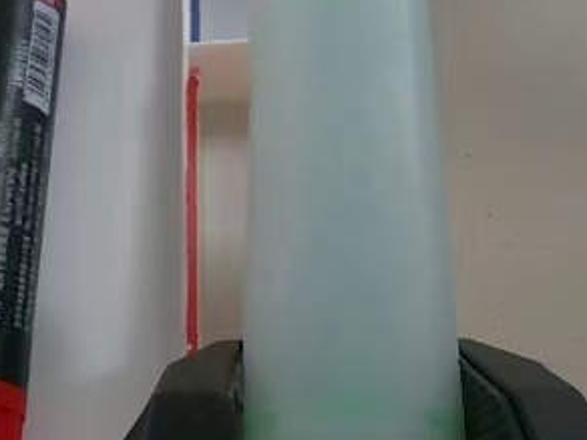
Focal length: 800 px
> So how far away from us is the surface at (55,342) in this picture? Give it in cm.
14.7
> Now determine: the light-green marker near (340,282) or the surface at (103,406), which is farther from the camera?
surface at (103,406)
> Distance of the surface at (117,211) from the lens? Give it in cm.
16.0
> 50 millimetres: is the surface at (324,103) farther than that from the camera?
Yes.
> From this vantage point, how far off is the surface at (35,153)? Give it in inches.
6.1
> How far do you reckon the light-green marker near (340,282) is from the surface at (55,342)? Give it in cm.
7.7
